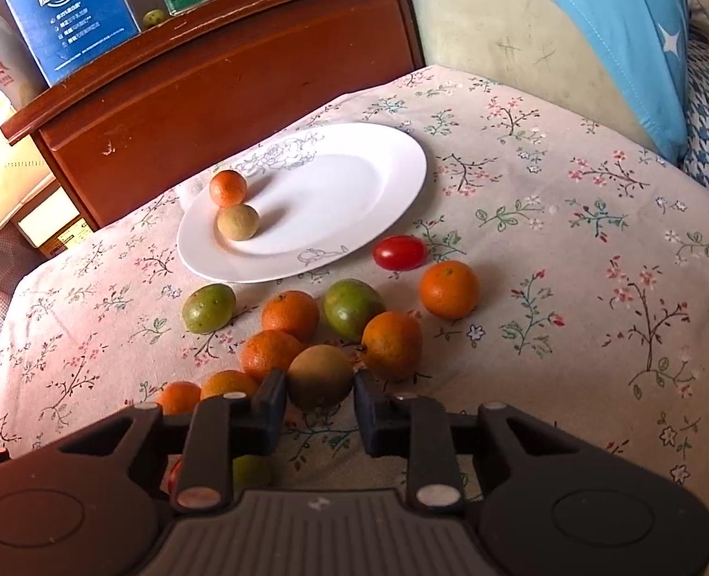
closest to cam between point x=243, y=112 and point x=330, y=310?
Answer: point x=330, y=310
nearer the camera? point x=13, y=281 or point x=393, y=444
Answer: point x=393, y=444
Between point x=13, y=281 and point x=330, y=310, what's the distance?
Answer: 551 mm
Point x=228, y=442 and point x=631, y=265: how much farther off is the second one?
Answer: 114 mm
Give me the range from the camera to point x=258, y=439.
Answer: 92 mm
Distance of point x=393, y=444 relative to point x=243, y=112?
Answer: 408 mm
